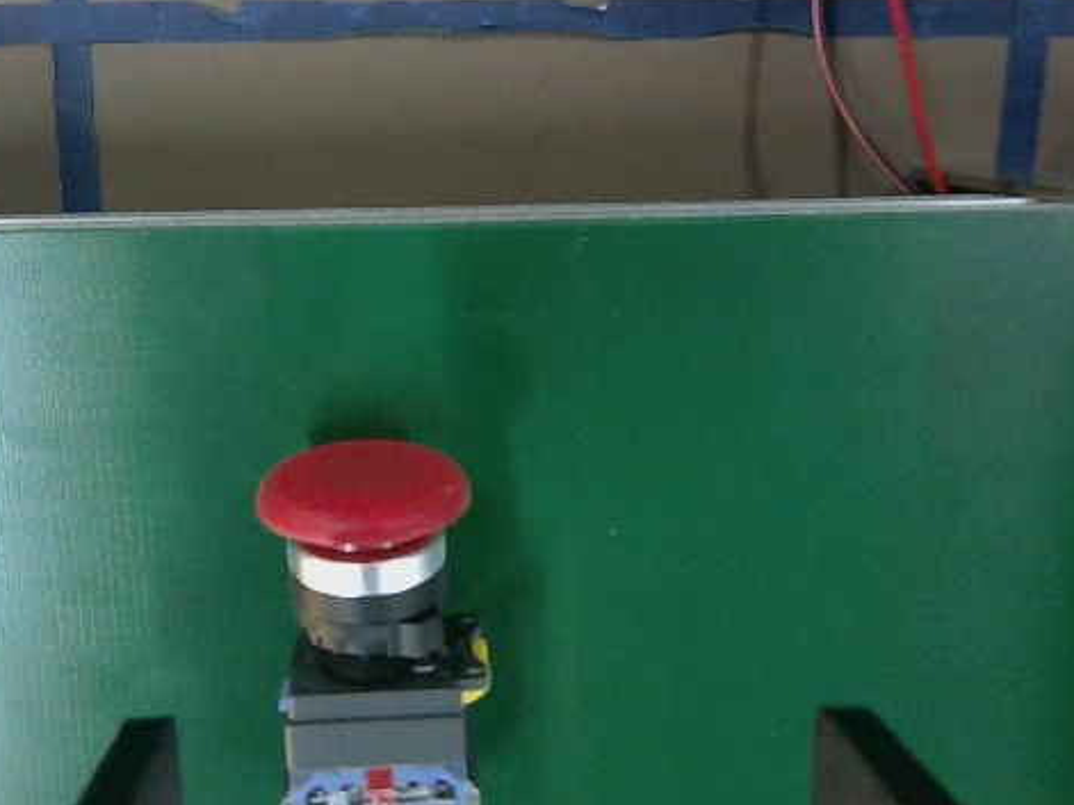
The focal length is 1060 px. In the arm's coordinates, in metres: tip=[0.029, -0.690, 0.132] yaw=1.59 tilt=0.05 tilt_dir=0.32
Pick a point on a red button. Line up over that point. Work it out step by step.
Red button: pixel (352, 500)
Spot straight below the gripper: (470, 626)
Offset right in the picture: about -0.021 m
Offset up in the picture: about 0.028 m
Picture right, in the arm's axes = (cos(yaw), sin(yaw)) = (cos(1.59), sin(1.59)) = (-0.019, 1.000)
Picture up, in the arm's axes = (-sin(yaw), cos(yaw)) = (-1.000, -0.019)
Move = offset right * picture right + offset up * picture up = -0.021 * (-0.019, 1.000) + 0.028 * (-1.000, -0.019) = (-0.028, -0.022) m
New position = tip + move = (0.029, -0.690) + (-0.028, -0.022) = (0.001, -0.712) m
Length of the move = sqrt((-0.028)^2 + (-0.022)^2) = 0.036 m
Lined up before the move (within 0.02 m)? 0.036 >= 0.02, so no
